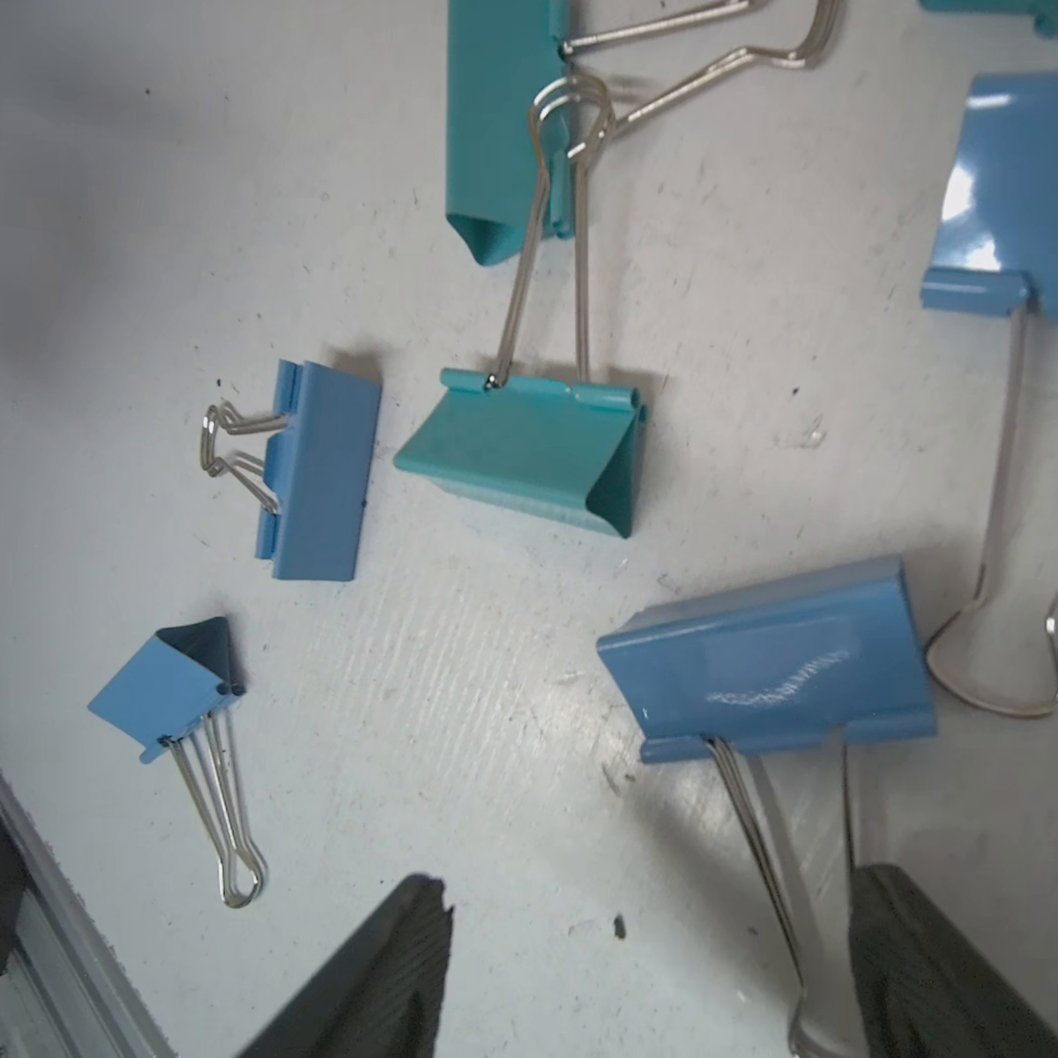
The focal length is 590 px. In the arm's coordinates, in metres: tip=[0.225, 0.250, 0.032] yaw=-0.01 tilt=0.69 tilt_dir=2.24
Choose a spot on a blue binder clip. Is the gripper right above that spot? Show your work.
Blue binder clip: at (176, 685)
Where the gripper would land: (675, 849)
Error right in the picture ≈ -0.153 m
Error up in the picture ≈ 0.016 m
Picture right, in the arm's axes = (cos(yaw), sin(yaw)) = (cos(-0.01), sin(-0.01)) = (1.000, -0.010)
Picture up, in the arm's axes = (-sin(yaw), cos(yaw)) = (0.010, 1.000)
Move = error right × picture right + error up × picture up = -0.153 × (1.000, -0.010) + 0.016 × (0.010, 1.000) = (-0.153, 0.018) m
Target = tip + move = (0.225, 0.250) + (-0.153, 0.018) = (0.072, 0.268) m
Length of the move = √((-0.153)² + 0.018²) = 0.154 m
Lined up (within 0.02 m)? 0.154 ≥ 0.02, so no
